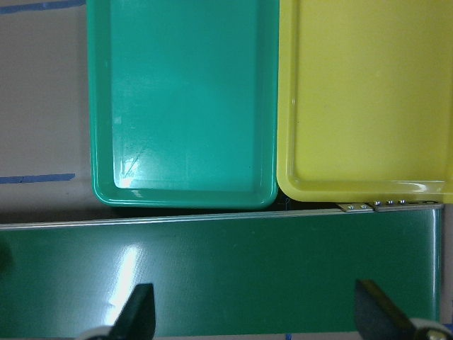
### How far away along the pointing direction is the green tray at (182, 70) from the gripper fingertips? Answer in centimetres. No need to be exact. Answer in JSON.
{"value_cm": 31}

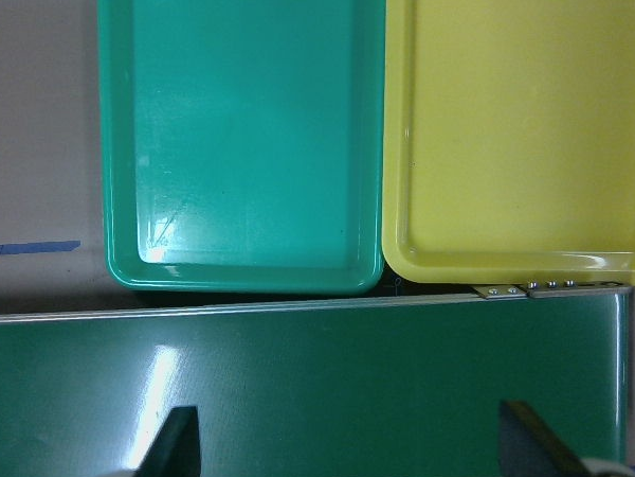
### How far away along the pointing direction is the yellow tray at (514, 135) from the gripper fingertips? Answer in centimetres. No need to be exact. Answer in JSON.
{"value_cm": 29}

